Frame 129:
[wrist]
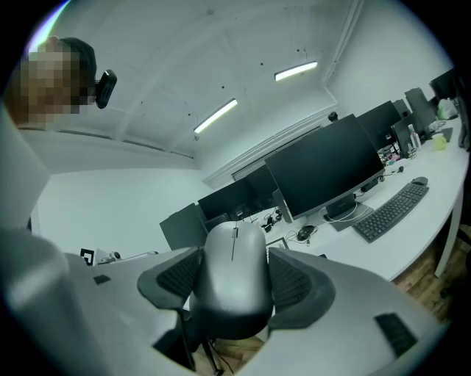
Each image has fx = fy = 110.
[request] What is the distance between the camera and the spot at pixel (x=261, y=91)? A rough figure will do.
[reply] The distance from the camera to the spot at pixel (x=261, y=91) is 2.4 m.
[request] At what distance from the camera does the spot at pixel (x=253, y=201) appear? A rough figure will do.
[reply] The depth of the spot at pixel (x=253, y=201) is 1.1 m.
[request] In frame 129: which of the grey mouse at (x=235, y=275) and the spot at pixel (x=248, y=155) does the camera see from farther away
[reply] Between the grey mouse at (x=235, y=275) and the spot at pixel (x=248, y=155), the object deeper in the scene is the spot at pixel (x=248, y=155).
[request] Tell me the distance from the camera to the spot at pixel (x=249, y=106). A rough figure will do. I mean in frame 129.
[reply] The spot at pixel (x=249, y=106) appears at a camera distance of 2.9 m.
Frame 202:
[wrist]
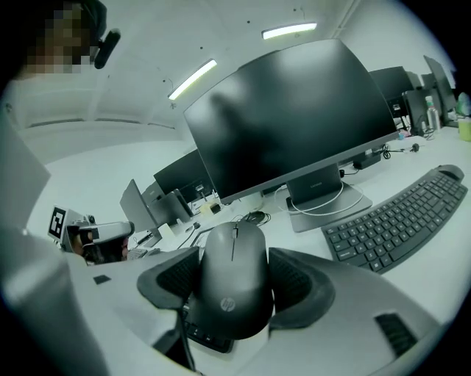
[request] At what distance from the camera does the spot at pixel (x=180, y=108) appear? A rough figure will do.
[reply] The spot at pixel (x=180, y=108) sits 2.7 m from the camera.
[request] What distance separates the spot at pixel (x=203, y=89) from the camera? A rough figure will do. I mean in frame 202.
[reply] The picture puts the spot at pixel (x=203, y=89) at a depth of 2.4 m.
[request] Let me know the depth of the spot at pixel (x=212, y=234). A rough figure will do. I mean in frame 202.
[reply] The range from the camera to the spot at pixel (x=212, y=234) is 0.1 m.
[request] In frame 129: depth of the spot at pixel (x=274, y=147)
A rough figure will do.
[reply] In camera coordinates, the spot at pixel (x=274, y=147) has a depth of 3.4 m.
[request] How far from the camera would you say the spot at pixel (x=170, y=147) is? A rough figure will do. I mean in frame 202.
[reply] The z-distance from the camera to the spot at pixel (x=170, y=147) is 2.9 m.
